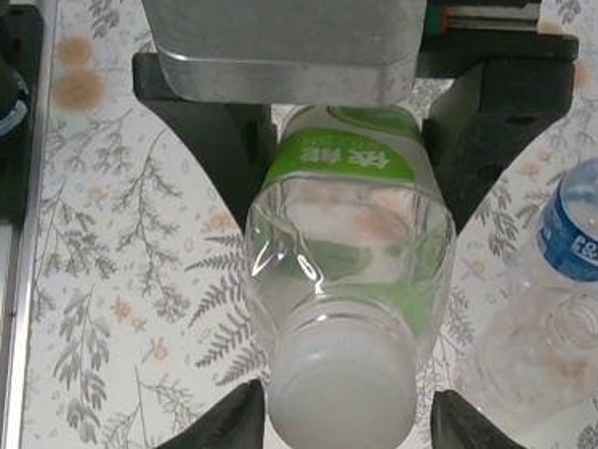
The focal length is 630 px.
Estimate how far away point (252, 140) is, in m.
0.176
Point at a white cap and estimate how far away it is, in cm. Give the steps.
Position in the image: (342, 380)
Opposite edges: (270, 385), (414, 396)
Size in the image = √((414 − 270)² + (396 − 385)²) = 144 px
Actual size ≈ 3.1 cm
Distance = focal length × actual size ÷ size in the image = 630 × 3.1 ÷ 144 = 13.6 cm
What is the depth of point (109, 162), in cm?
48.1
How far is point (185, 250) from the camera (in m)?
0.460
